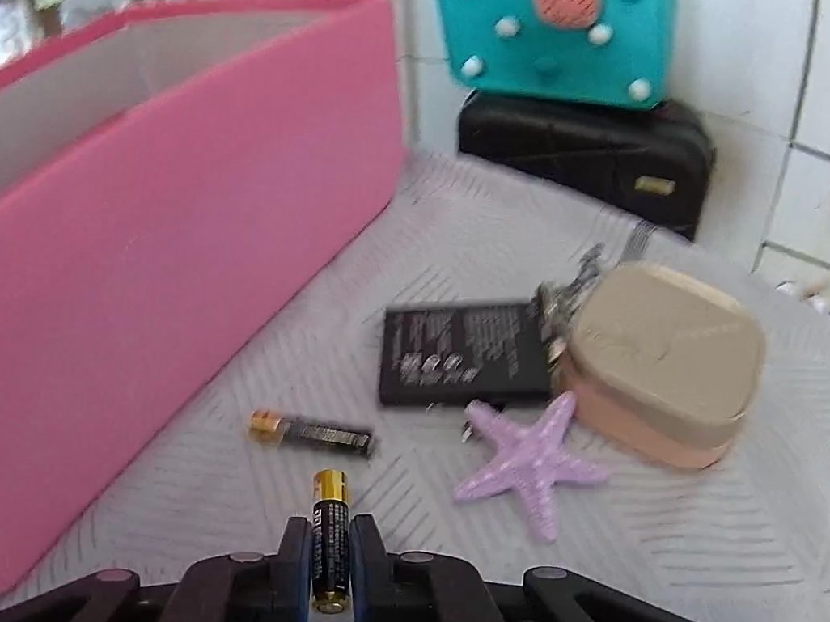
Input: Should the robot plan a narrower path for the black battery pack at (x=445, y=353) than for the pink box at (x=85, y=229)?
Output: yes
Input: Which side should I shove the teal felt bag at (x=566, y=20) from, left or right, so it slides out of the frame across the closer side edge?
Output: left
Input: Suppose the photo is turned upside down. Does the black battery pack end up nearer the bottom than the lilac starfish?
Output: yes
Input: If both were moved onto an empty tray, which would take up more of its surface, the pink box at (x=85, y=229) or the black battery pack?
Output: the pink box
